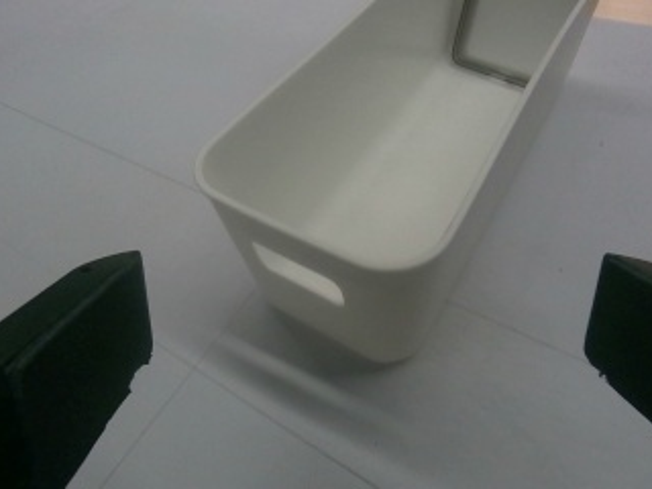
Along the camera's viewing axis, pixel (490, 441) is 18.8cm out.
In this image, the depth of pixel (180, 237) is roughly 27.1cm.
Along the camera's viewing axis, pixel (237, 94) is 35.3cm out.
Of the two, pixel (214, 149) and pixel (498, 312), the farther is pixel (498, 312).
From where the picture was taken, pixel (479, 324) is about 21.8cm away.
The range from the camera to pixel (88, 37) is 43.7cm.
